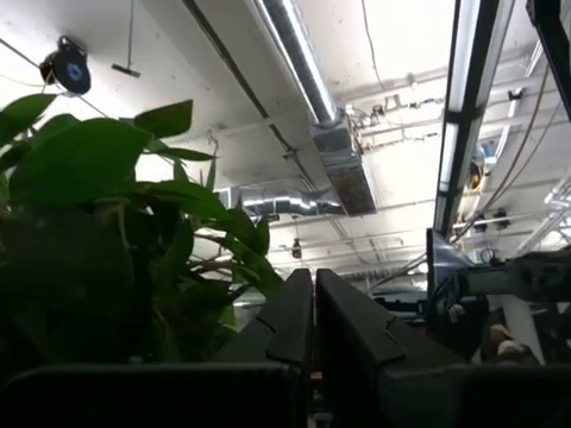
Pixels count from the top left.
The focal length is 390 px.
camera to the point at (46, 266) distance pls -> The point at (46, 266) sits 0.3 ft from the camera.
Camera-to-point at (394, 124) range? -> The distance from the camera to the point at (394, 124) is 9.9 ft.
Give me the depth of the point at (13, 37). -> Measured from the camera, the point at (13, 37) is 7.9 ft away.
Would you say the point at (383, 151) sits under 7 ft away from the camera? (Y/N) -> N
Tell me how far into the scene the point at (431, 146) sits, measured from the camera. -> From the viewpoint of this photo, the point at (431, 146) is 10.8 ft away.
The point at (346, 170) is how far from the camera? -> The point at (346, 170) sits 10.2 ft from the camera.
